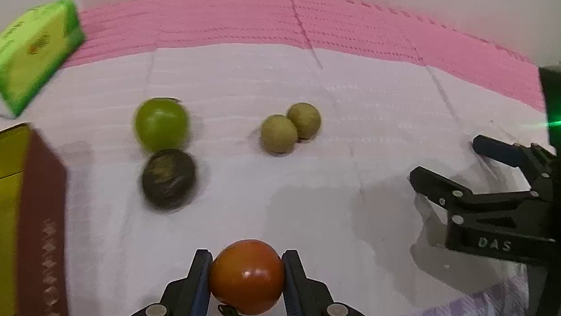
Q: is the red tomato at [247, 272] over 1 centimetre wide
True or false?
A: True
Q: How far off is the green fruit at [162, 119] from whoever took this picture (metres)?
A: 0.162 metres
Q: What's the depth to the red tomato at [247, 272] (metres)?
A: 0.099 metres
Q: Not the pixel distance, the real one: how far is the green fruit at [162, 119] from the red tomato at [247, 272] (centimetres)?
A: 10.9 centimetres
